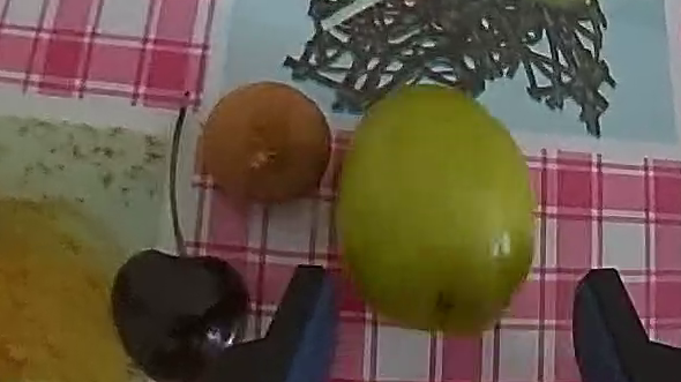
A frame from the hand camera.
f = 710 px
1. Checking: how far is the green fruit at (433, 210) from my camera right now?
121 millimeters
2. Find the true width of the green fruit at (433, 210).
36 millimeters
